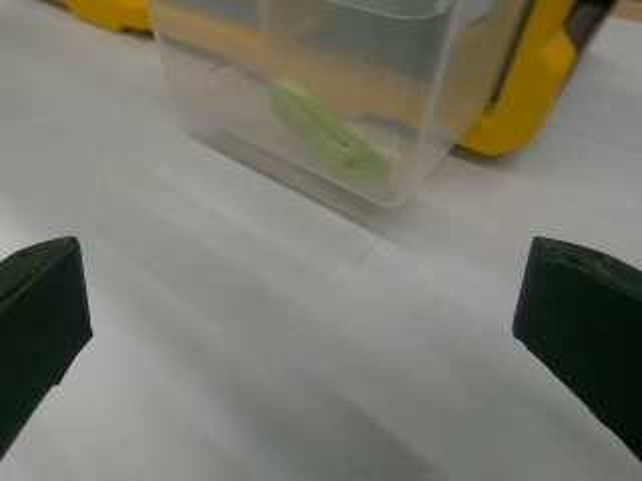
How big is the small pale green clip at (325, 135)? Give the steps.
Actual size ≈ 4.7 cm
Endpoints: (273, 93), (384, 183)
Apparent size = √((384 − 273)² + (183 − 93)²) = 143 px
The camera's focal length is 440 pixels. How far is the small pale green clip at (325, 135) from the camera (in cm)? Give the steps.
Distance = focal length × actual size ÷ apparent size = 440 × 4.7 ÷ 143 = 14.5 cm
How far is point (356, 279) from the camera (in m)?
0.157
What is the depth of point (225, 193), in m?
0.190
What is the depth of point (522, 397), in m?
0.127
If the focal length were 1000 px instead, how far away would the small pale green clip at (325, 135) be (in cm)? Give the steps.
Distance = focal length × actual size ÷ apparent size = 1000 × 4.7 ÷ 143 = 32.9 cm
